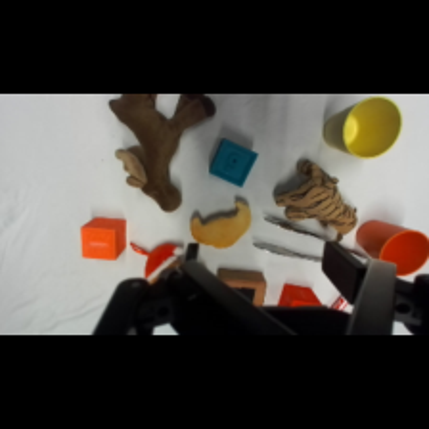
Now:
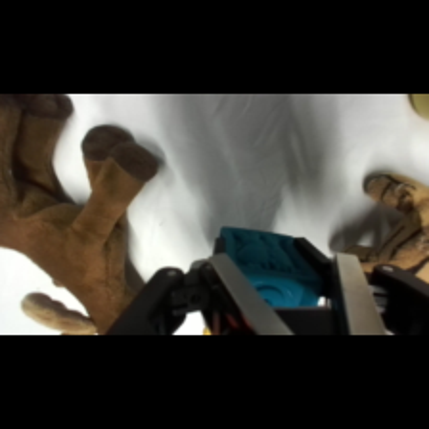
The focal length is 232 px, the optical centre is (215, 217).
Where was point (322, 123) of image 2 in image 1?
[287, 128]
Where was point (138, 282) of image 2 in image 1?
[167, 177]
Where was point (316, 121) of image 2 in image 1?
[285, 126]
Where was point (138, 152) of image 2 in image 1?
[211, 102]
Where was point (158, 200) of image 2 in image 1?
[201, 133]
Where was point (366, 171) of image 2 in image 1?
[299, 158]
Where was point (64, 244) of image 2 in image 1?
[160, 126]
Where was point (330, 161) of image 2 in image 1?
[286, 147]
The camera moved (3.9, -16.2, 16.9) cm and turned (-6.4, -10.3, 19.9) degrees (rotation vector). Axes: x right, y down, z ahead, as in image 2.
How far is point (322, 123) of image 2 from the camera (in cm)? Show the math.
In image 1: (287, 128)
Lens distortion: small
With the camera's turn undone = (287, 128) rotated by (6.4, 10.3, -19.9) degrees = (296, 60)
Disparity in y = 60 - 123 = -63 px
Pixels from centre = 60 - 217 = -157 px
Depth = (focal length * move down - pixels from centre * move ahead) / disparity = (232 * (-16.2) - (-157) * 16.9) / (-63) = (-3758.4 - (-2653.3)) / (-63) = -1105.1 / (-63) = 17.5 cm
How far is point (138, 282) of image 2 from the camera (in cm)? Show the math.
In image 1: (167, 177)
Lens distortion: small
With the camera's turn undone = (167, 177) rotated by (6.4, 10.3, -19.9) degrees = (193, 163)
Disparity in y = 163 - 282 = -119 px
Pixels from centre = 163 - 217 = -54 px
Depth = (focal length * move down - pixels from centre * move ahead) / disparity = (232 * (-16.2) - (-54) * 16.9) / (-119) = (-3758.4 - (-912.6)) / (-119) = -2845.8 / (-119) = 23.9 cm
